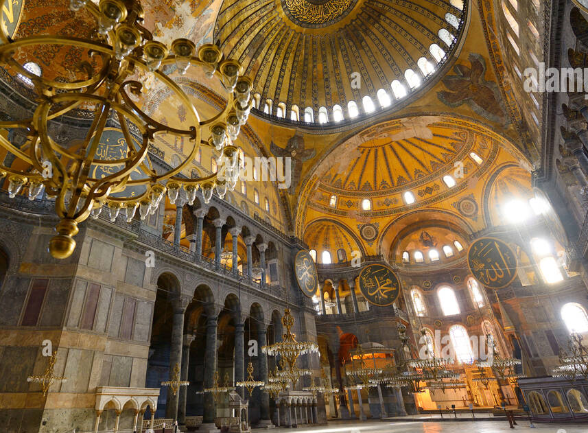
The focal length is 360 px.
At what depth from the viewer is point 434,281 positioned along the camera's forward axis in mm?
23950

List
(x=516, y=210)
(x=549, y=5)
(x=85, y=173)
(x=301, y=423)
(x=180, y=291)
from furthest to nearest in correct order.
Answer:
1. (x=516, y=210)
2. (x=301, y=423)
3. (x=180, y=291)
4. (x=549, y=5)
5. (x=85, y=173)

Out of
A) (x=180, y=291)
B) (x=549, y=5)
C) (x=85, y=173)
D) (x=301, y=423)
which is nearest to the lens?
(x=85, y=173)

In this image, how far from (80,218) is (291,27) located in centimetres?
1796

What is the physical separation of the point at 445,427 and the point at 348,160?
567 inches

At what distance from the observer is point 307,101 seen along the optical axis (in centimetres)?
2011

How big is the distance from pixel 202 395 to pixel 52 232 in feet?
31.5

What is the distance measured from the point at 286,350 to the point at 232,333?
7.74 m

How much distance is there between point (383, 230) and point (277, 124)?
947 cm

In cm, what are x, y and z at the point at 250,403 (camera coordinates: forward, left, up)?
(1355, 172, -691)

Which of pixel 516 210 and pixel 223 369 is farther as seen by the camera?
pixel 516 210

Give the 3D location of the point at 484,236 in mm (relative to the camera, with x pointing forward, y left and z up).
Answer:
(18777, -9098, -907)

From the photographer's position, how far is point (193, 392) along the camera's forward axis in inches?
619

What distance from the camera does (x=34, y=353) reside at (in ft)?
24.1

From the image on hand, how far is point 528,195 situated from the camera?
2003 centimetres

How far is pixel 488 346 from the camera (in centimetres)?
2092

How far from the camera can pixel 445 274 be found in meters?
23.8

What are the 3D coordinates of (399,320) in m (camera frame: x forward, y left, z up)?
(20.75, -5.60, -5.64)

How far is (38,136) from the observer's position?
305 cm

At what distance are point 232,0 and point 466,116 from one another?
11428mm

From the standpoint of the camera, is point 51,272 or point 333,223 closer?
point 51,272

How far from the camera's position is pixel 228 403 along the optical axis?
1114 cm

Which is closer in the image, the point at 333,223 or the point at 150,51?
the point at 150,51
